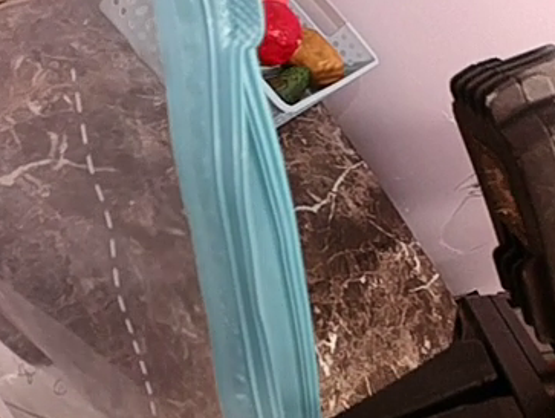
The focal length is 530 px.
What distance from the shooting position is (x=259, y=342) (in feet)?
0.34

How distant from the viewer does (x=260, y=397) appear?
10.9cm

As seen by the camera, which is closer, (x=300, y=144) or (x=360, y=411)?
(x=360, y=411)

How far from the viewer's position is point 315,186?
21.18 inches

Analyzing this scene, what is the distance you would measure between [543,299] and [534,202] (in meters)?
0.02

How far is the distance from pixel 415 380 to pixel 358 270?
387mm

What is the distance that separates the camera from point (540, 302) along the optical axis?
0.09 metres

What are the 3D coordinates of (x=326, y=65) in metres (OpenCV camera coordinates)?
(0.058, -0.168, 0.598)

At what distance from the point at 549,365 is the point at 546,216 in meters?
0.06

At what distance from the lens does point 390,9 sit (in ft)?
2.13

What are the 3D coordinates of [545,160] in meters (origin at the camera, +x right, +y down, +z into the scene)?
(0.044, -0.008, 0.078)

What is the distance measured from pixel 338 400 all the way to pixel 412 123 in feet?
1.33

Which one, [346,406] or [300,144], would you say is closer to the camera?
[346,406]

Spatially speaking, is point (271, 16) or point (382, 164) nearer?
point (271, 16)

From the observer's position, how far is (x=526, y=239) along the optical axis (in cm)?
9.0

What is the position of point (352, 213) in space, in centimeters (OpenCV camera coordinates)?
(8.0, 0.5, 55.9)

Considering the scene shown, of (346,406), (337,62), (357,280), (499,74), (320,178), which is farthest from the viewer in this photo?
(337,62)

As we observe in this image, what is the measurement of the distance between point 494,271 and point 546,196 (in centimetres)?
64.6

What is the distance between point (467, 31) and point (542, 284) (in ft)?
1.97

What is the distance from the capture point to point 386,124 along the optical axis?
69.7 cm

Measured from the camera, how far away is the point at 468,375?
0.402 feet

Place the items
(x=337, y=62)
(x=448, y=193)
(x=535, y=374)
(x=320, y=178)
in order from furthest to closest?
(x=448, y=193)
(x=337, y=62)
(x=320, y=178)
(x=535, y=374)

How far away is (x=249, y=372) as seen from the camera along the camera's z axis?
0.349 ft
